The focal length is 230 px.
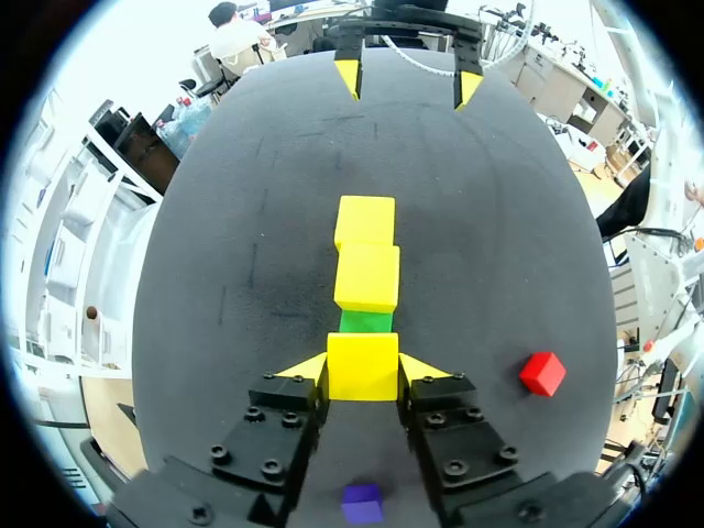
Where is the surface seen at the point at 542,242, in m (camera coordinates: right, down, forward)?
(0.207, -0.031, 0.206)

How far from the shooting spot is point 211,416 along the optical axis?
0.164 m

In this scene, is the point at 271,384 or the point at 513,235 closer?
the point at 271,384

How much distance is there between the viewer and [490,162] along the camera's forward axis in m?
0.243

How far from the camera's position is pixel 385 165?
0.244 meters

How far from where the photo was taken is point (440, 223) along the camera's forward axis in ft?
0.713

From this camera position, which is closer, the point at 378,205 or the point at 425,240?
the point at 378,205

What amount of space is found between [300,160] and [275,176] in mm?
37

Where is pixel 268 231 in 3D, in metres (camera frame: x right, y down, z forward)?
(-0.097, -0.039, 0.225)

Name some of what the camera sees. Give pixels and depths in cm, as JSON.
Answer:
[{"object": "yellow cube", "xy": [362, 362], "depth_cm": 9.5}]

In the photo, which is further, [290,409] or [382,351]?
[382,351]

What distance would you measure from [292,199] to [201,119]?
5.997ft

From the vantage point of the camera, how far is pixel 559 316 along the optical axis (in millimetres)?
179

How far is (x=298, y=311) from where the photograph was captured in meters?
0.197

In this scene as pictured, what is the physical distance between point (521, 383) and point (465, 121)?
347 mm

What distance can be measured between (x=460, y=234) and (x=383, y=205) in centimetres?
12.3

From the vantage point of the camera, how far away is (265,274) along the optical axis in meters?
0.210

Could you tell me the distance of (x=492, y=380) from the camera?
0.168 m
